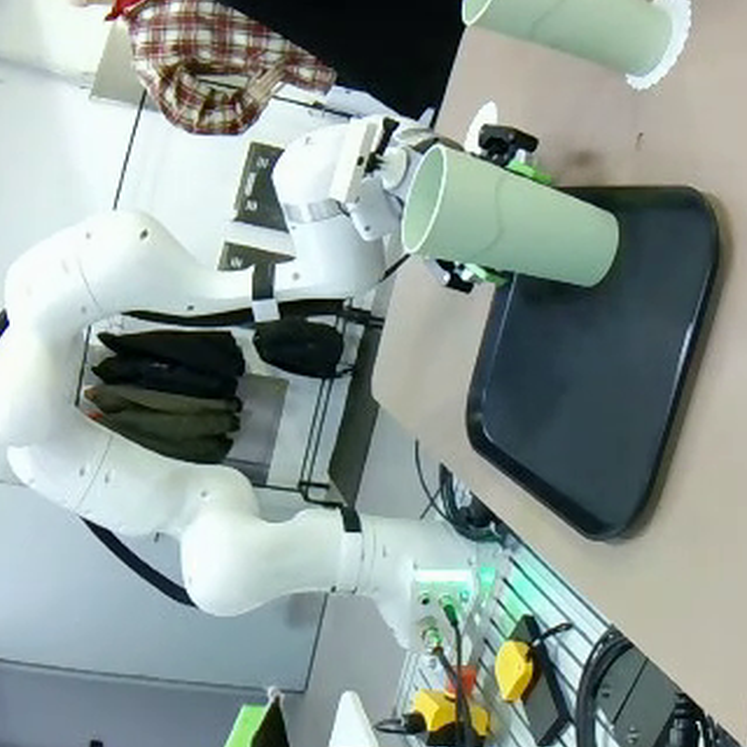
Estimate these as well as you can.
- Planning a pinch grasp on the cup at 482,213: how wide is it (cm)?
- 7.4 cm
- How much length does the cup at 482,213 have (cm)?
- 17.1 cm
